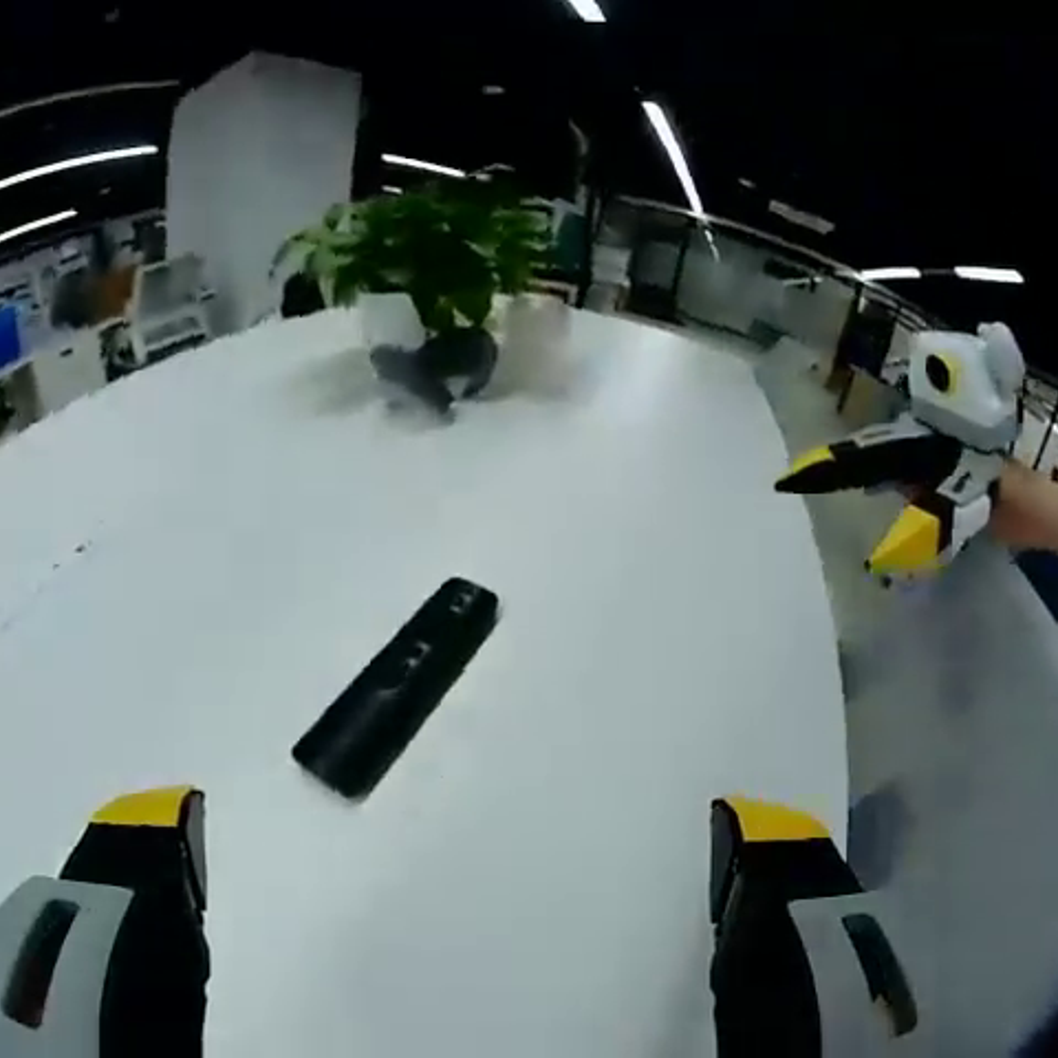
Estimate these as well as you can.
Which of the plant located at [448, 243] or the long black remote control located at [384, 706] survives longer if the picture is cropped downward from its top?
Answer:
The long black remote control
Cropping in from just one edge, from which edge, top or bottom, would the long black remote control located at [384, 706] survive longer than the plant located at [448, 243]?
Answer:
Top
